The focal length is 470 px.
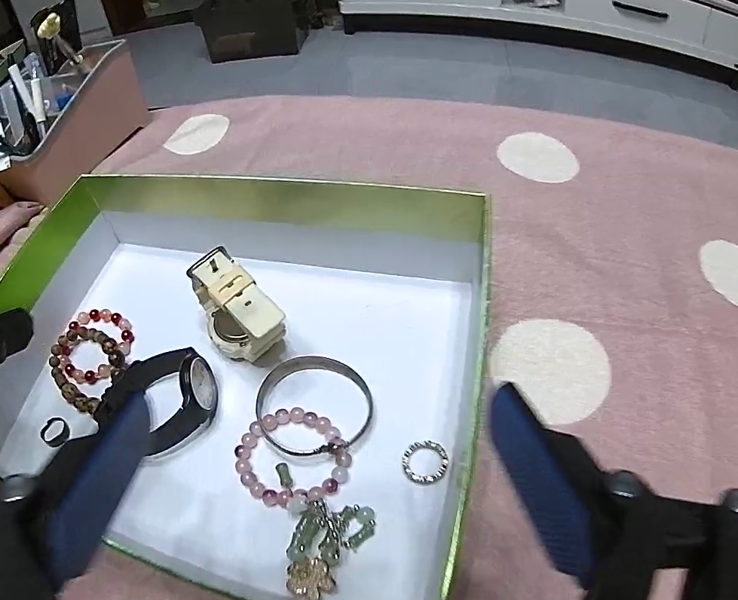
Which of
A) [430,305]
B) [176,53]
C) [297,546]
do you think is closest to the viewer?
[297,546]

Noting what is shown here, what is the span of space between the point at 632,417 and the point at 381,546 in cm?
15.3

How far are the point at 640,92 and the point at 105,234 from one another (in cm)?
163.6

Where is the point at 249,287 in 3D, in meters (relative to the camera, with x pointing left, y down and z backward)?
(0.059, -0.006, -0.227)

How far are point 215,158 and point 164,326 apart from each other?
0.188m

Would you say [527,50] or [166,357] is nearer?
[166,357]

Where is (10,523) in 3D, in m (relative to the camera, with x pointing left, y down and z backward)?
(0.058, 0.040, -0.054)

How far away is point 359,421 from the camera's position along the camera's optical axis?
0.240 meters

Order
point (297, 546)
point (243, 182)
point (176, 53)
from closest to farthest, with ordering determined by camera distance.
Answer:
point (297, 546)
point (243, 182)
point (176, 53)

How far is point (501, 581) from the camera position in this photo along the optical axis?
18.5 cm

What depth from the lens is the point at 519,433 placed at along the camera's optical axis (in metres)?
0.095

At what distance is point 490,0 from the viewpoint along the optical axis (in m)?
1.369

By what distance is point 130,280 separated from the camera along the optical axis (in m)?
0.308

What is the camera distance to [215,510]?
21.1cm

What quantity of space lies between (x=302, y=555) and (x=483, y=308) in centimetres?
13.7

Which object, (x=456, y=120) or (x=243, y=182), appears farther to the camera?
(x=456, y=120)

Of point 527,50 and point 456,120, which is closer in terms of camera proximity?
point 456,120

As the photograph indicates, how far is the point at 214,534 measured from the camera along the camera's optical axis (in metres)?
0.203

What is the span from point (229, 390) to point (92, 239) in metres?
0.165

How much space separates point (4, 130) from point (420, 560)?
0.521m

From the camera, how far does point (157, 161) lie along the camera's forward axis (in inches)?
15.80

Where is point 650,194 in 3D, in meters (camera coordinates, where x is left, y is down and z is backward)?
(-0.240, -0.083, -0.333)

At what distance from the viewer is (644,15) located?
1235 millimetres
